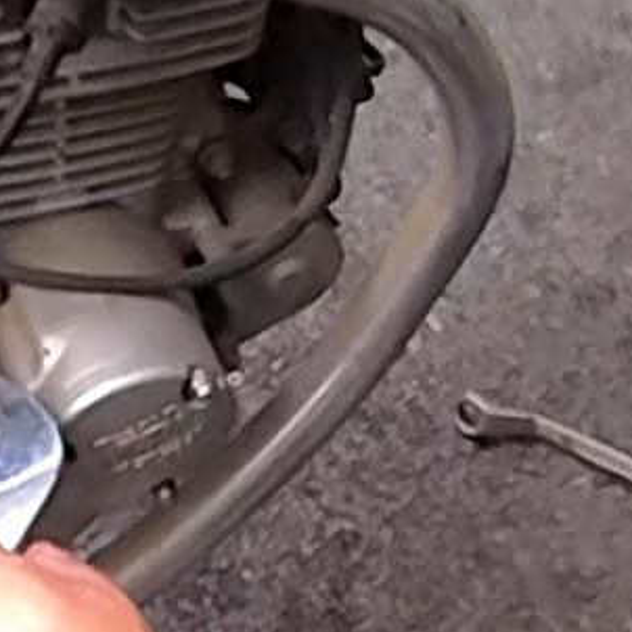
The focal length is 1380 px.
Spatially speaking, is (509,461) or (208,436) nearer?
(208,436)

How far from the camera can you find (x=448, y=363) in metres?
1.048

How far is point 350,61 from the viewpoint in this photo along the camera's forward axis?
58.7 centimetres

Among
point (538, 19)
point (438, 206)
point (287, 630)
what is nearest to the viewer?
point (438, 206)

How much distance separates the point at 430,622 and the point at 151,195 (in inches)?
17.74

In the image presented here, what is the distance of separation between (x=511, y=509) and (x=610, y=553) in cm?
7.4

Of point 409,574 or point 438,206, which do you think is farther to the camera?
point 409,574

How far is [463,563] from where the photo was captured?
0.962 meters

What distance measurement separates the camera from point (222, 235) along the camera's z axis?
60.3 cm

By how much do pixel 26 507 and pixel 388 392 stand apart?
567mm

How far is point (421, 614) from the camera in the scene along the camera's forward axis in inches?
37.23

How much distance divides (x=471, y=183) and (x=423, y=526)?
430 millimetres

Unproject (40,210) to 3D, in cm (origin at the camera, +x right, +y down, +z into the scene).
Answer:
(-10.9, -4.3, 56.1)

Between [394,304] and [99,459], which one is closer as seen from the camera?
[99,459]

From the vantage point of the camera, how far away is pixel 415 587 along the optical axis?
95.7cm

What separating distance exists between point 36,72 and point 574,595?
61.4cm

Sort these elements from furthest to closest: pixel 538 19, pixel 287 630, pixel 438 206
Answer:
pixel 538 19, pixel 287 630, pixel 438 206

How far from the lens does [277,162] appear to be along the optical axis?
650mm

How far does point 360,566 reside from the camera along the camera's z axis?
97.2cm

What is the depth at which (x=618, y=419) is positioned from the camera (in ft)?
3.288

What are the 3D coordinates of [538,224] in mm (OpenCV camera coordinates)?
(180, -73, 1104)

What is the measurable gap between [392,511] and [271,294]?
39.7 cm

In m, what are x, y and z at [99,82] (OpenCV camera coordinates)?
(-0.079, -0.086, 0.511)
